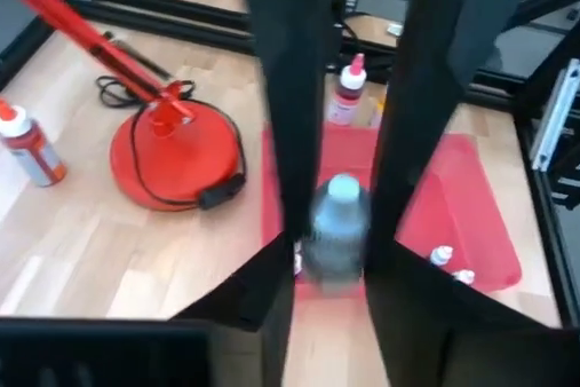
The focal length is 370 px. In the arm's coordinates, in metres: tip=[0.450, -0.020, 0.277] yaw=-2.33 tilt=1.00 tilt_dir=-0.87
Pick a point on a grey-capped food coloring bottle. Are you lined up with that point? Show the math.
Grey-capped food coloring bottle: pixel (334, 229)
Where the gripper would land if it went straight down: (323, 249)
Error right in the image: about -0.004 m
Error up in the image: about -0.008 m, ignoring height (the point only appears above the landing spot because of the viewpoint)
Image right, in the arm's axes = (cos(yaw), sin(yaw)) = (cos(-2.33), sin(-2.33)) = (-0.688, -0.725)
Image up, in the arm's axes = (-sin(yaw), cos(yaw)) = (0.725, -0.688)
Move = error right * image right + error up * image up = -0.004 * (-0.688, -0.725) + (-0.008) * (0.725, -0.688) = (-0.003, 0.008) m
Target = tip + move = (0.450, -0.020) + (-0.003, 0.008) = (0.447, -0.012) m
Length of the move = sqrt((-0.003)^2 + 0.008^2) = 0.009 m
Lined up (within 0.02 m)? 0.009 < 0.02, so yes
